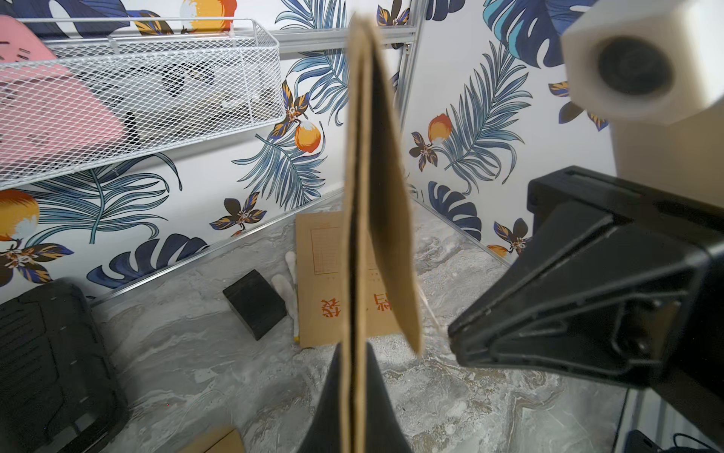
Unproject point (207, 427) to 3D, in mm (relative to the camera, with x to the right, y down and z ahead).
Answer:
(-214, 289, 366)

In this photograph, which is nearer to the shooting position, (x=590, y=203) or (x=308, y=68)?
(x=590, y=203)

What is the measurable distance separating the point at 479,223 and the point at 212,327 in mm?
696

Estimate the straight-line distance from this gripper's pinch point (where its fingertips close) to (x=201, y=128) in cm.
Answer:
35.1

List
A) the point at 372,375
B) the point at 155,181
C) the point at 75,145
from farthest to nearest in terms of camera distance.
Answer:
1. the point at 155,181
2. the point at 75,145
3. the point at 372,375

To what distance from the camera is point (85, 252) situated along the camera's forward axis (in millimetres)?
449

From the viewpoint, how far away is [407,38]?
2.176 feet

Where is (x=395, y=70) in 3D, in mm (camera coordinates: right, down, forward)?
(115, -392, 739)

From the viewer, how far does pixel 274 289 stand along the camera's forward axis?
20.89 inches

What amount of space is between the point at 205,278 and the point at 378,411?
1.894ft

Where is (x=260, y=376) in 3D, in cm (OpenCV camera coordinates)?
(-15.9, 25.0, 41.8)

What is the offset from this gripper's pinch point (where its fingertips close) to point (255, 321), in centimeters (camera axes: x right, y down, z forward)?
(-17.7, 12.6, 34.9)

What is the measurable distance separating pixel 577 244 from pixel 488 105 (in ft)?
2.003

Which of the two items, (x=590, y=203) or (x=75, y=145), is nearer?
(x=590, y=203)

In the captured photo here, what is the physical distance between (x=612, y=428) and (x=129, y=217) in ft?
2.929

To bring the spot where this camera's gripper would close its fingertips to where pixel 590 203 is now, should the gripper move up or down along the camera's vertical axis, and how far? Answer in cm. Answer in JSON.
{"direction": "up", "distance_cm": 5.5}

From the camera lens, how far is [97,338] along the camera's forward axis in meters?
0.371

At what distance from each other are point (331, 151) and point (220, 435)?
582 mm

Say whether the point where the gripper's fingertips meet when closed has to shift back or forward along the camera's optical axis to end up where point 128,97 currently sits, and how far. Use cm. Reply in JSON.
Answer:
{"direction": "forward", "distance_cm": 17.9}

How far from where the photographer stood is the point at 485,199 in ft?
2.266

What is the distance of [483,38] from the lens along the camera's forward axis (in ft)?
1.855

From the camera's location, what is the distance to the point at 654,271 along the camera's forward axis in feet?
0.264

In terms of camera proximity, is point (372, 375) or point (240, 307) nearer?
point (372, 375)

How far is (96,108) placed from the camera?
0.261 m

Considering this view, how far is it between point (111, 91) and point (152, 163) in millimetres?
200

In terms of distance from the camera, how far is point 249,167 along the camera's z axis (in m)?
0.557

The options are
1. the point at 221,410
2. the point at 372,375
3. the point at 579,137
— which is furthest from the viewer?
the point at 579,137
